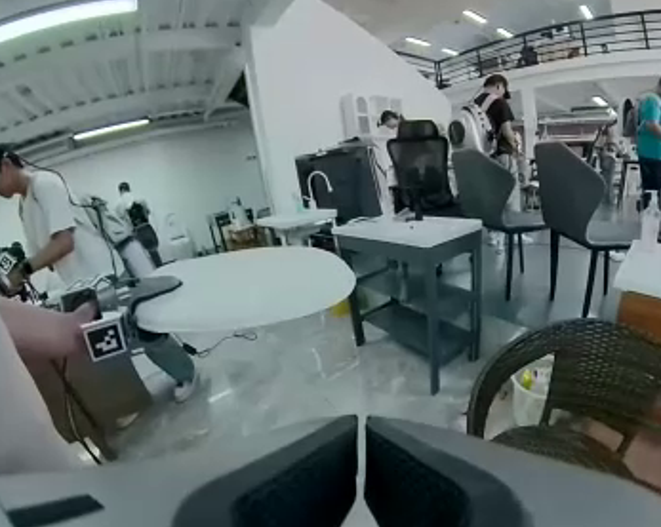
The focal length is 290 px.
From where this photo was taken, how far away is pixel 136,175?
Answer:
4.75m
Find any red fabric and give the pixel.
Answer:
not in frame
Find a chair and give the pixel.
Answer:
600,370
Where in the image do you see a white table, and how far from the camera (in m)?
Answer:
240,292, 0.48m
